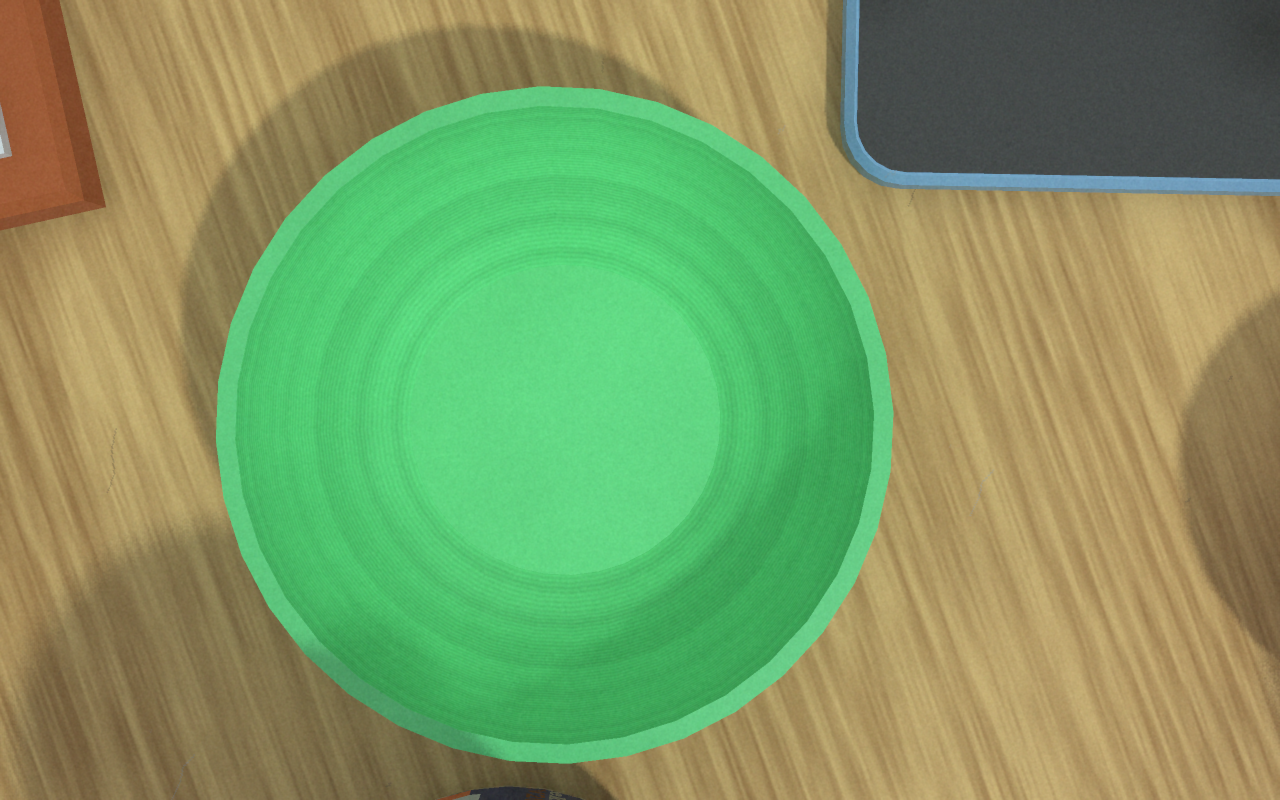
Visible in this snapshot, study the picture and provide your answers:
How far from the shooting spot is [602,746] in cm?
22.1

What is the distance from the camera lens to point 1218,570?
25.6cm

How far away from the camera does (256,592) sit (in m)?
0.256

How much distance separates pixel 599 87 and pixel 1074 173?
0.277ft

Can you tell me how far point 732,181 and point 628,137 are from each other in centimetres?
1.8

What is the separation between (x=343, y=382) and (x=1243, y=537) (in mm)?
162

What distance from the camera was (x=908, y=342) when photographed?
0.255 m

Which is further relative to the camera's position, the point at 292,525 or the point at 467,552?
the point at 467,552

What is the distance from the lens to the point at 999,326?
0.837 feet

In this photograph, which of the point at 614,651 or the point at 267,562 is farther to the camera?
the point at 614,651

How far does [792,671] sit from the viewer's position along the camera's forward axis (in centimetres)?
25.6

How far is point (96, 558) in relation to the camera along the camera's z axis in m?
0.256

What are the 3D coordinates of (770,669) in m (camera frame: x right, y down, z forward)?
(0.020, 0.042, 0.221)

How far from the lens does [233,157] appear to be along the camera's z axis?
255 mm

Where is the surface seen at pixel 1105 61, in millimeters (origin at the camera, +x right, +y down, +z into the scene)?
(81, -59, 246)

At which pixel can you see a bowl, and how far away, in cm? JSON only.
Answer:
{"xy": [554, 424], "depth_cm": 25.1}

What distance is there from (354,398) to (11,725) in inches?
3.46
